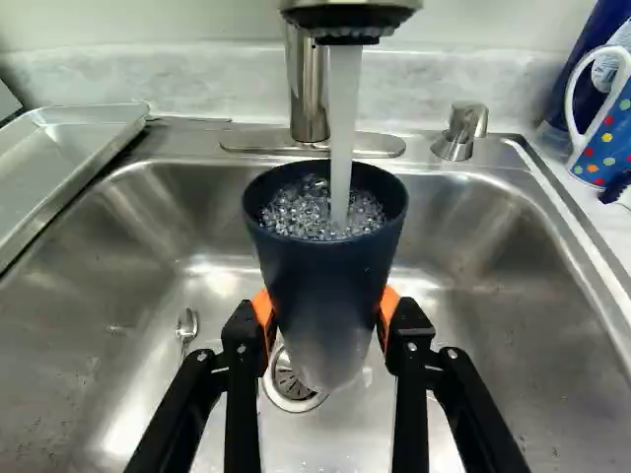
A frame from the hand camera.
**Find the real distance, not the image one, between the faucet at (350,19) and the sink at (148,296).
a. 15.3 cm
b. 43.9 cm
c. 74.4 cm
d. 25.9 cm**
b

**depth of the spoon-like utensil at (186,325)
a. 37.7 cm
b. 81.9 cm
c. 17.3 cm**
a

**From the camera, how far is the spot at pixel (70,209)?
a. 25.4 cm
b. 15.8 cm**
a

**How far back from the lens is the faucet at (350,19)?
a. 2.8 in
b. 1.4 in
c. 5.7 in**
a

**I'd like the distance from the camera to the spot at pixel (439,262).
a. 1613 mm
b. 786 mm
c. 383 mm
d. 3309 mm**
c

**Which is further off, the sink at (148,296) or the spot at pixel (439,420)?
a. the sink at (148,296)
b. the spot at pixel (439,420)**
a

